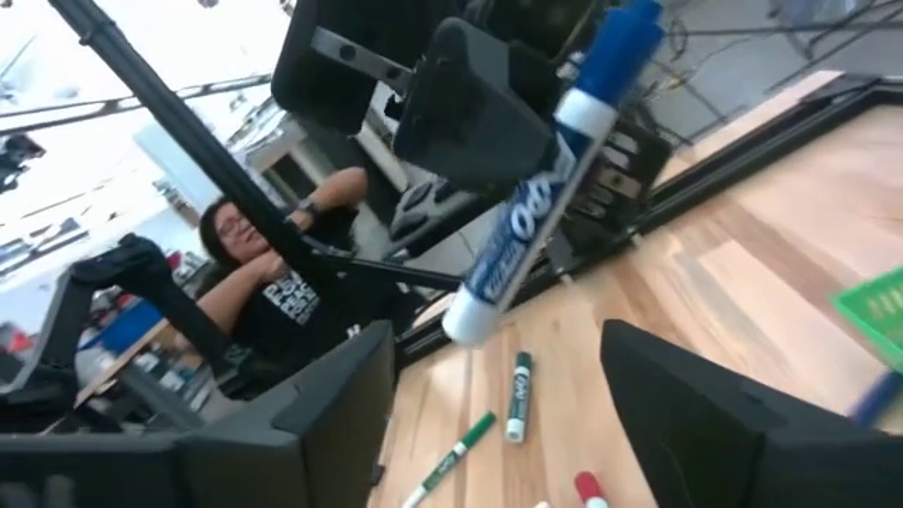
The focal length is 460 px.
> Placing a thin print of this photo face up on a lightbox and looking down, which side would the blue-capped marker at (628, 37) appear on: left or right?
Right.
> At a constant speed, which of the green marker at (487, 421) or the blue-capped marker at (628, 37) would the camera reach sooner if heading straight for it?
The blue-capped marker.
